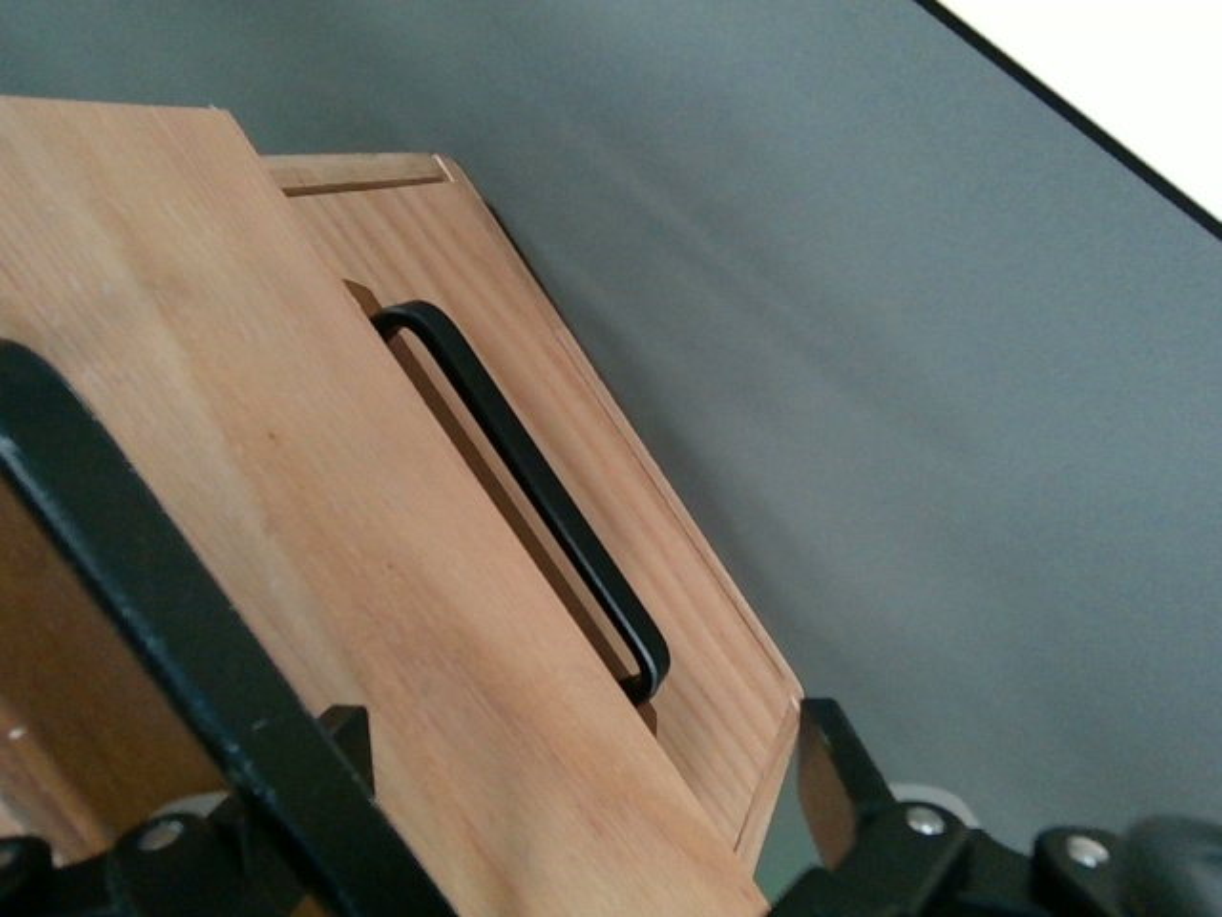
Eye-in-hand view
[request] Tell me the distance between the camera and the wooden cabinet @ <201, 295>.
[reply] 16.8 cm
